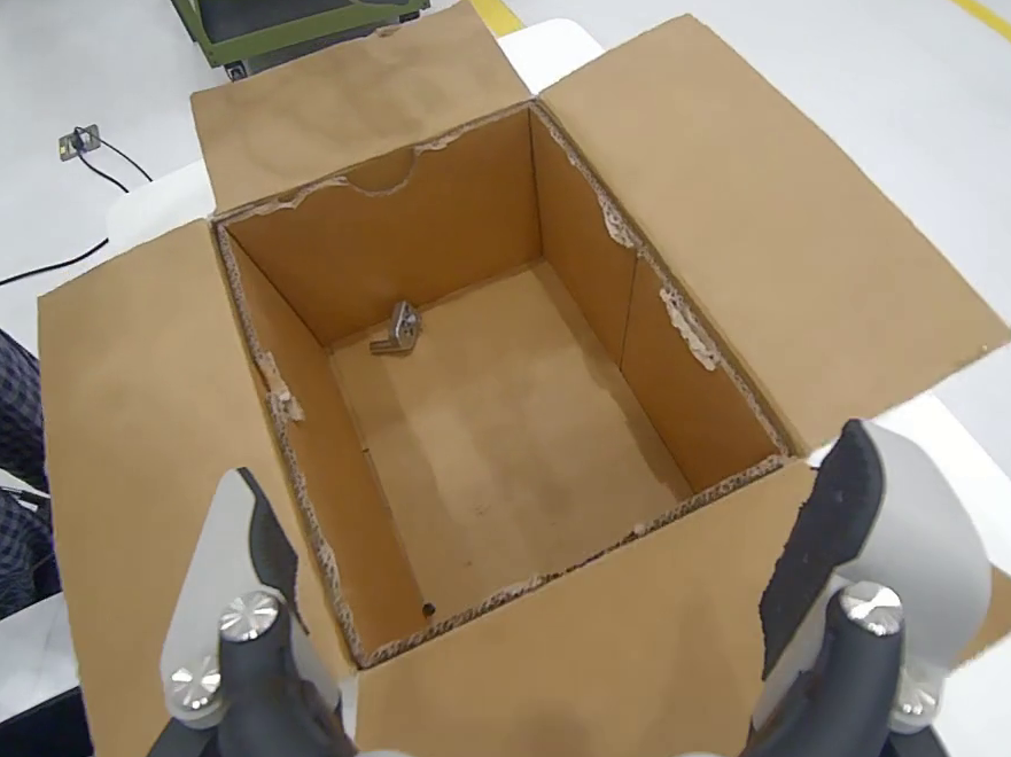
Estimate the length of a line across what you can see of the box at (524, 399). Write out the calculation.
True size ≈ 45.8 cm
Edges: (45, 398), (902, 400)
Apparent size = √((902 - 45)² + (400 - 398)²) = 857 px
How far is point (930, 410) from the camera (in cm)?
44.2
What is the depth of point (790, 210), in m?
0.300
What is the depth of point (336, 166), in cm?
35.8
